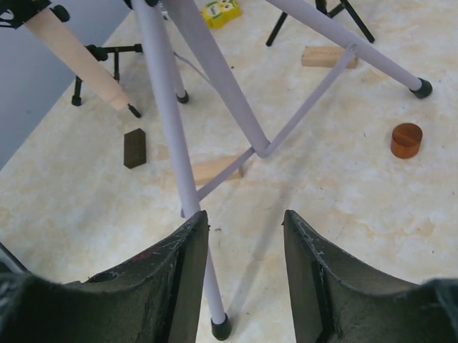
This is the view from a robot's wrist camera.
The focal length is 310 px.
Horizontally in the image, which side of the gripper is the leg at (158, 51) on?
Left.

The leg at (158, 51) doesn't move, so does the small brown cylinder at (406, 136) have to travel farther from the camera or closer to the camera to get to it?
Closer.

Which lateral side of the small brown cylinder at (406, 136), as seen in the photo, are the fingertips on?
Left.

